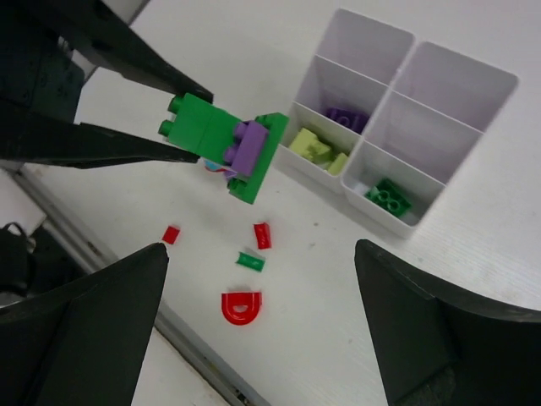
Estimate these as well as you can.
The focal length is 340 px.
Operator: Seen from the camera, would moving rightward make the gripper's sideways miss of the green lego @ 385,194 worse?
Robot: no
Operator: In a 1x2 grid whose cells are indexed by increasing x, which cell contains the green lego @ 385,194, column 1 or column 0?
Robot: column 1
